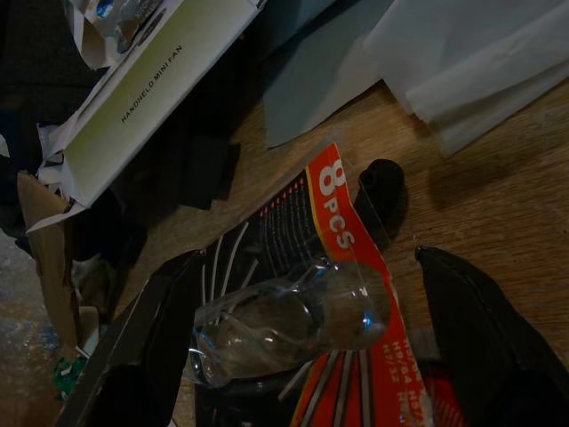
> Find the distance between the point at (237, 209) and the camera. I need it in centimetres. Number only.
19.5
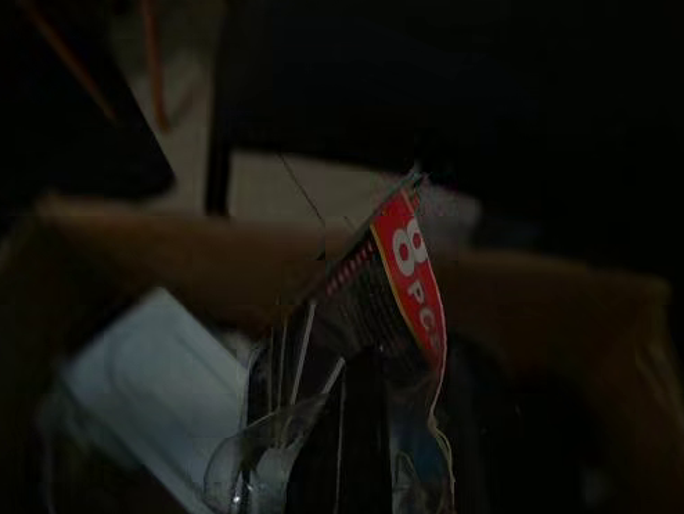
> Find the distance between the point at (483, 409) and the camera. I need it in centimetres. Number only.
8.1
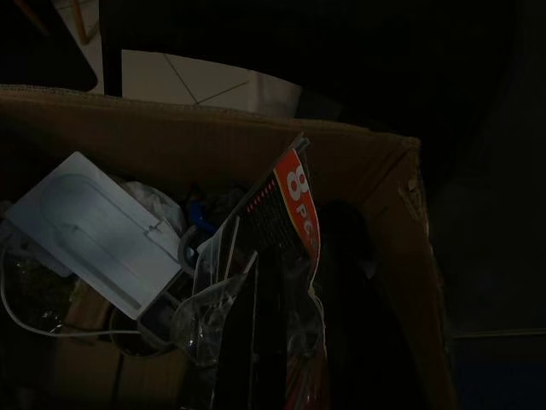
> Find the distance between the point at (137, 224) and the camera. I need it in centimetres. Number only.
37.4
